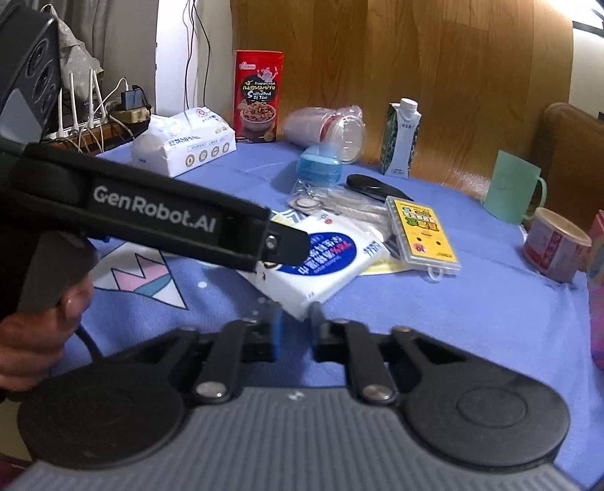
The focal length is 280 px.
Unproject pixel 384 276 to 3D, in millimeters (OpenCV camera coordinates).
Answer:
(67, 24, 200)

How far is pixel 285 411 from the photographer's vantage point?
2.01 inches

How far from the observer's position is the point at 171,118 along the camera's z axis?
0.337 metres

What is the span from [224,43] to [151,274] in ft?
2.243

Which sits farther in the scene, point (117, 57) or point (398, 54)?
point (117, 57)

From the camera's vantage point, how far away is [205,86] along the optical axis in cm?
67.9

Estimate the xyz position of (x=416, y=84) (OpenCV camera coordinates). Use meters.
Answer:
(0.224, -0.290, 0.419)

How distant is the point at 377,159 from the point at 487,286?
1.161 ft

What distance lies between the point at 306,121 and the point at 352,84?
0.149 m

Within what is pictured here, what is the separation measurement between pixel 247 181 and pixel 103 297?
21.6cm

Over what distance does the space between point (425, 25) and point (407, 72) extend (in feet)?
0.347

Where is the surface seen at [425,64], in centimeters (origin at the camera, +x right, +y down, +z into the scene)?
(23.6, -32.2, 39.0)

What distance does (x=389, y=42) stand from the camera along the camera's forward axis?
0.404 m

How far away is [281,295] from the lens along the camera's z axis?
155mm

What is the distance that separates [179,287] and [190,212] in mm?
108

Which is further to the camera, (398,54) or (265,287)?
(398,54)

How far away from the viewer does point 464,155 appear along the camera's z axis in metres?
0.428

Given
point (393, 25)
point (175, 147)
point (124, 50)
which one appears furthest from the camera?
point (124, 50)

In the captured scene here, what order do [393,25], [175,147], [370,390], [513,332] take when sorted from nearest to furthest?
[370,390] < [513,332] < [175,147] < [393,25]

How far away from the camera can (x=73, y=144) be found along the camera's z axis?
0.487 metres

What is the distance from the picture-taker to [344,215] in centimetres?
26.9

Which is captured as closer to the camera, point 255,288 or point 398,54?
point 255,288

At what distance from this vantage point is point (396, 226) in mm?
228
